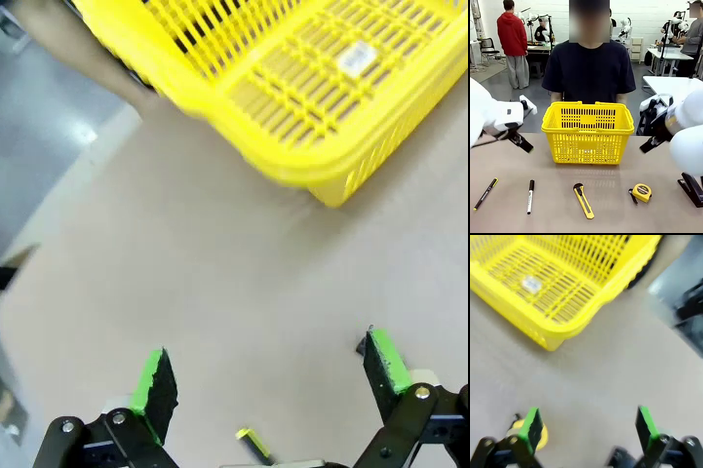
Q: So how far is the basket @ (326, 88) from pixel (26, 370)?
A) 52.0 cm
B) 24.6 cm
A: A
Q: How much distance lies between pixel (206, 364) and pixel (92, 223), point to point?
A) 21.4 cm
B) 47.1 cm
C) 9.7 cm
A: A
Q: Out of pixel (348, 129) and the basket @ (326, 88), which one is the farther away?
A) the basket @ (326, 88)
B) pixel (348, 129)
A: A
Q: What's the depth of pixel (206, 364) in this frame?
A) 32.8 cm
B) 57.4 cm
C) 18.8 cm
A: A
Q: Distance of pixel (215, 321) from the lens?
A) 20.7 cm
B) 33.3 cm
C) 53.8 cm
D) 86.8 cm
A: B
